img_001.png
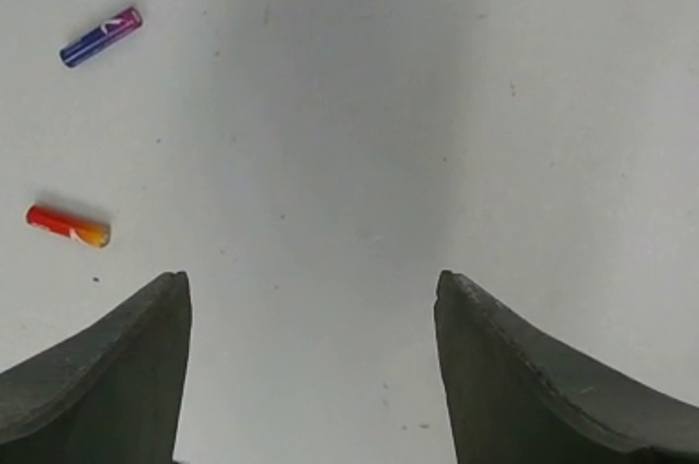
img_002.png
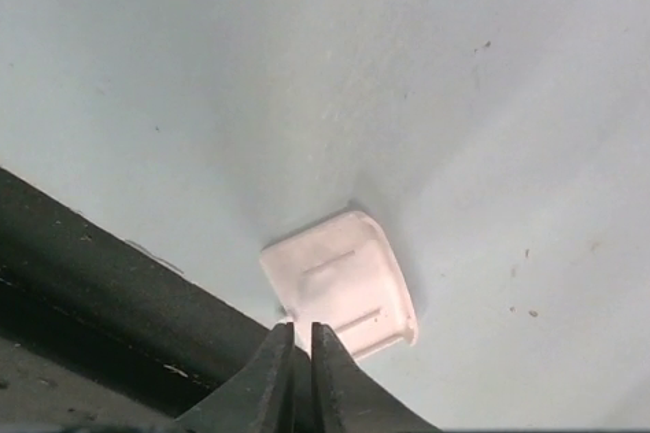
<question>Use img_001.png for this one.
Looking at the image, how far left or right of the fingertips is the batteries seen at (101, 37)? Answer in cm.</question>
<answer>10.1 cm to the left.</answer>
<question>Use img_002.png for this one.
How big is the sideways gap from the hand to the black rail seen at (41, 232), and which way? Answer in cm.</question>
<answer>7.6 cm to the left.</answer>
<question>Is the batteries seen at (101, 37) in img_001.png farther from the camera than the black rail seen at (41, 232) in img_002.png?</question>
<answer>Yes.</answer>
